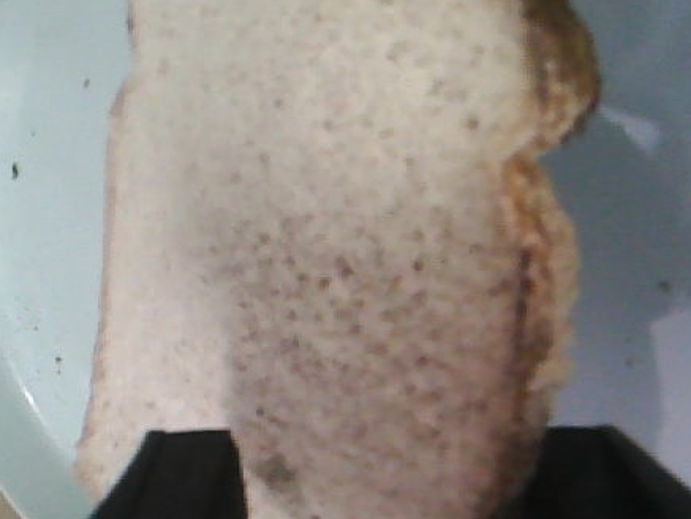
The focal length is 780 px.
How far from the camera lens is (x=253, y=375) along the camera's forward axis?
0.132m

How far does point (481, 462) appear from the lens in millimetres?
103

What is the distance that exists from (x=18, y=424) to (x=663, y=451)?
0.608 feet

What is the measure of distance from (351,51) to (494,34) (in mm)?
22

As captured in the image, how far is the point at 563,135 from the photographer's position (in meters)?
0.096

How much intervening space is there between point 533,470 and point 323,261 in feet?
0.139

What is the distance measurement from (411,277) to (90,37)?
127mm

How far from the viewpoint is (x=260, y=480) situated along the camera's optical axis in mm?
133

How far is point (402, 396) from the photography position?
0.111 meters

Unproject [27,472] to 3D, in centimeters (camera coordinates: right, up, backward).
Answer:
(-9.1, -6.1, -22.6)

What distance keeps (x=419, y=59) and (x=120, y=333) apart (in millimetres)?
89

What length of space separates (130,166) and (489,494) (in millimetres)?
90

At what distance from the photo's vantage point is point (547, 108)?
9.3cm

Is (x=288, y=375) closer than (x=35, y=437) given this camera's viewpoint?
Yes

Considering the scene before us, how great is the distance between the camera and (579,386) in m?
0.134

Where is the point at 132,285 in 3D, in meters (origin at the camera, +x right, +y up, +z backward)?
(-0.042, -0.005, -0.154)

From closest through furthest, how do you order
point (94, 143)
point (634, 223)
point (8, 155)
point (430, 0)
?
point (430, 0), point (634, 223), point (94, 143), point (8, 155)

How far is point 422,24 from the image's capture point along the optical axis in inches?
3.98

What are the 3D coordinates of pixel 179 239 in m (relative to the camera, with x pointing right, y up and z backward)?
(-0.030, 0.004, -0.141)

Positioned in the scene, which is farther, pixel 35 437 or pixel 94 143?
pixel 35 437

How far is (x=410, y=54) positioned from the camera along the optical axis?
10.3 cm

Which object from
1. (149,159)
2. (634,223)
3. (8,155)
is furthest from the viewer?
(8,155)

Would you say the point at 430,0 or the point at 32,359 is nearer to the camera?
the point at 430,0
